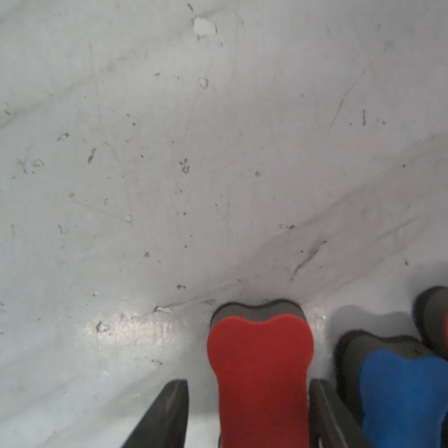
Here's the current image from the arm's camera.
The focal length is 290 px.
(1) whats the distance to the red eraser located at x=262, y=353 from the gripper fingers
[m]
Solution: Around 0.014 metres.
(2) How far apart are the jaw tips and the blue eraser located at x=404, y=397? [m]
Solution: Around 0.051 metres.
